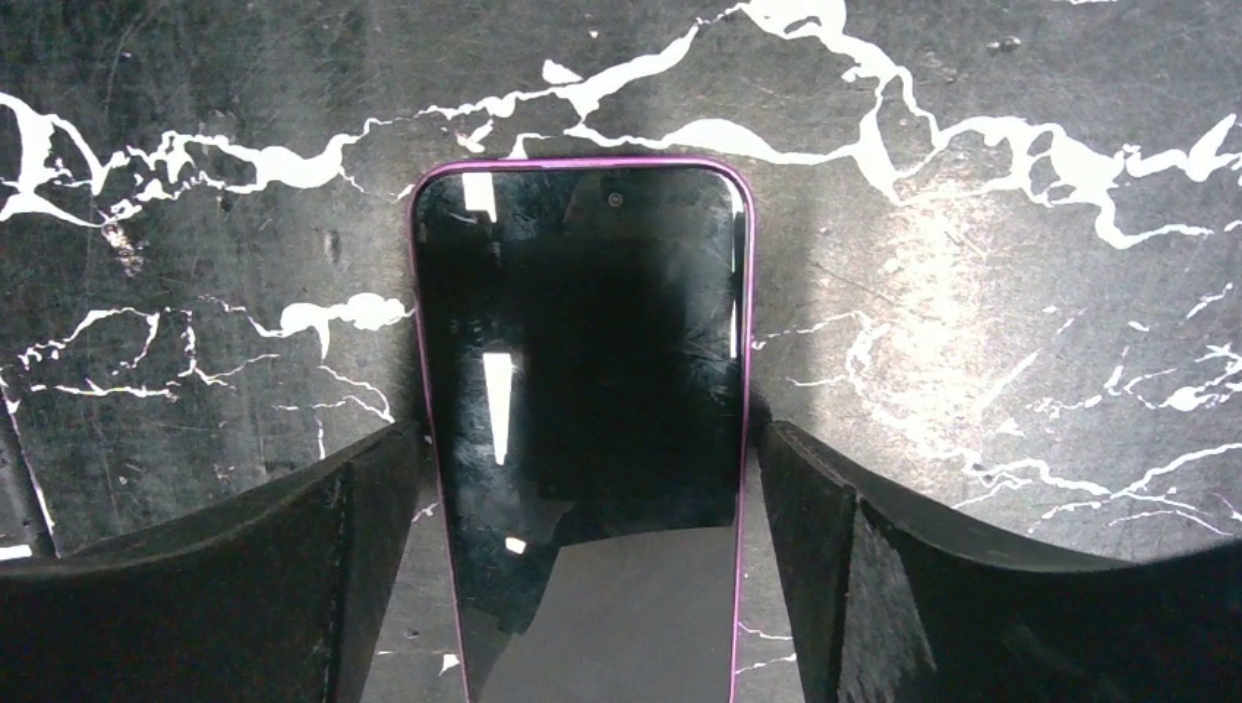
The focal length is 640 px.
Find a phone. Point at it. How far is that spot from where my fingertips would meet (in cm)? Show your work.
Where the fingertips would meet: pixel (588, 433), depth ≈ 14.9 cm
Phone: pixel (583, 277), depth ≈ 13.6 cm
Forward = object depth - fingertip depth = 13.6 - 14.9 = -1.3 cm
Right of the fingertips ≈ 0.0 cm
Down from the fingertips ≈ -3.5 cm
Total distance = √(forward² + right² + down²) = √((-1.3)² + 0.0² + (-3.5)²) = 3.7 cm
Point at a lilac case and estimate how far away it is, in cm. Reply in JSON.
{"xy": [583, 161], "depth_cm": 12.8}
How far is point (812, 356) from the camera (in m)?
0.148
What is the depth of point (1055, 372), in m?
0.149
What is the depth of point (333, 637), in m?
0.103
